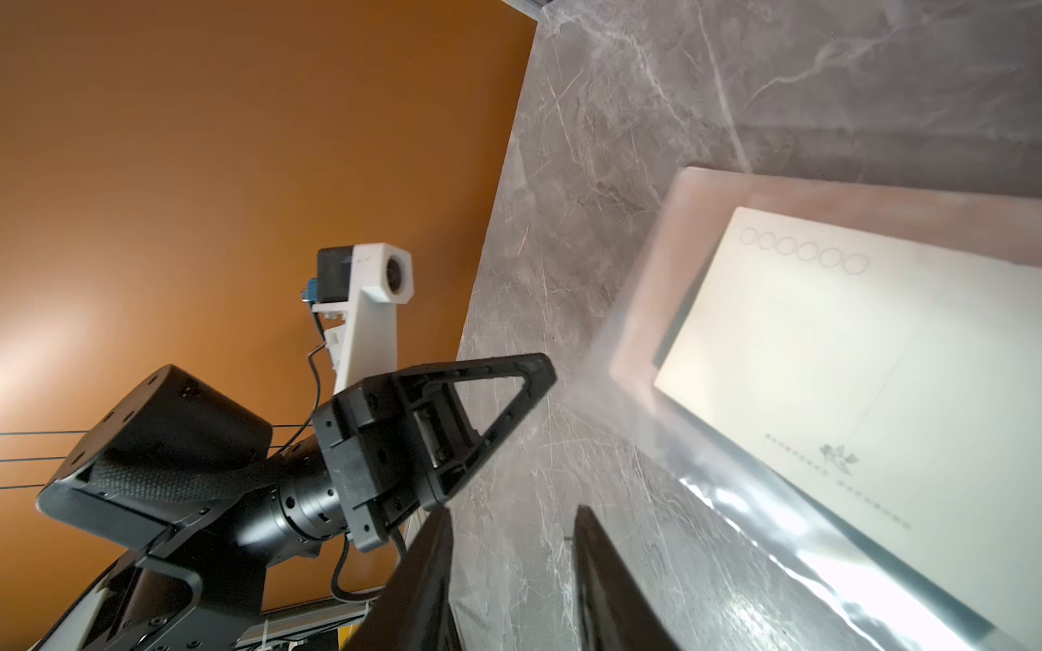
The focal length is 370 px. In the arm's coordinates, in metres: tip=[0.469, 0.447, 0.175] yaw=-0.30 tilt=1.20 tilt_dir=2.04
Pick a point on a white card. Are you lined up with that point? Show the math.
White card: at (855, 353)
Going straight down, the gripper lands at: (790, 488)
Gap right in the image ≈ 0.036 m
Gap up in the image ≈ 0.050 m
Image right, in the arm's axes = (cos(yaw), sin(yaw)) = (cos(-0.30), sin(-0.30)) = (0.955, -0.296)
Image up, in the arm's axes = (-sin(yaw), cos(yaw)) = (0.296, 0.955)
Move = gap right × image right + gap up × image up = 0.036 × (0.955, -0.296) + 0.050 × (0.296, 0.955) = (0.049, 0.037) m
New position = tip + move = (0.469, 0.447) + (0.049, 0.037) = (0.518, 0.484) m
Length of the move = √(0.049² + 0.037²) = 0.061 m
Lined up (within 0.02 m)? 0.061 ≥ 0.02, so no
